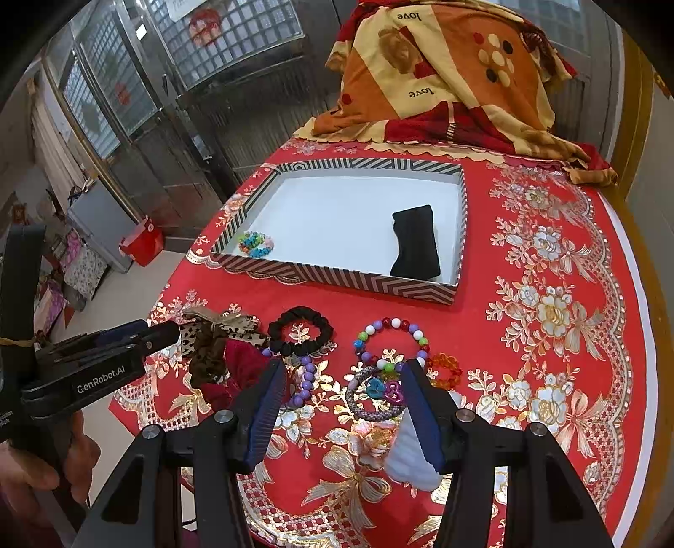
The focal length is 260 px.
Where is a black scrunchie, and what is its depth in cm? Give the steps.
Position in the image: (300, 312)
Edges: (271, 351), (323, 316)
Apparent span = √((323 - 271)² + (351 - 316)²) = 63 px
Physical span ≈ 6.5 cm
Depth = focal length × physical span / apparent span = 260 × 6.5 / 63 = 26.8 cm
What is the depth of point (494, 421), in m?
0.185
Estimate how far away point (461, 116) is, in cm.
42.4
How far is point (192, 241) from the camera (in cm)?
186.8
